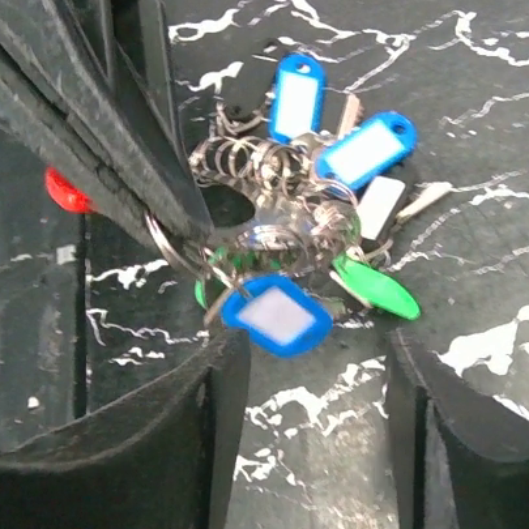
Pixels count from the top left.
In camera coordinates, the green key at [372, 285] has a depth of 215 millimetres.
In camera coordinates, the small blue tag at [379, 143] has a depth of 229 millimetres.
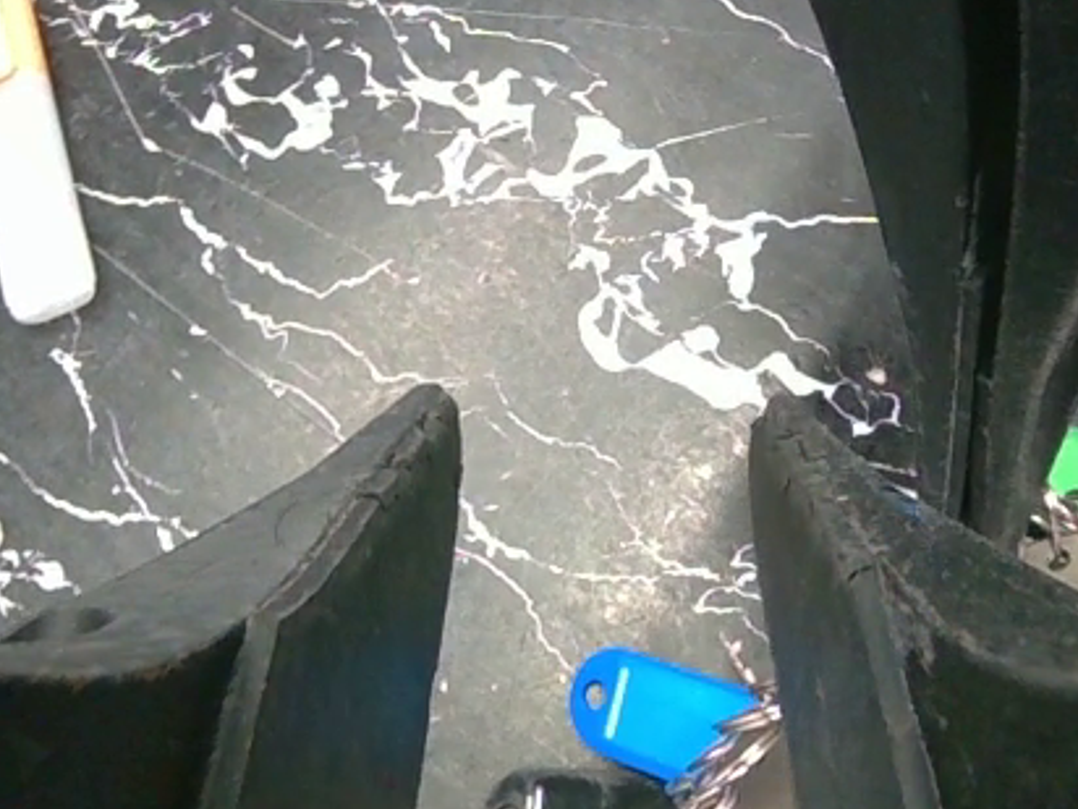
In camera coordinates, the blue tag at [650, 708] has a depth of 233 millimetres.
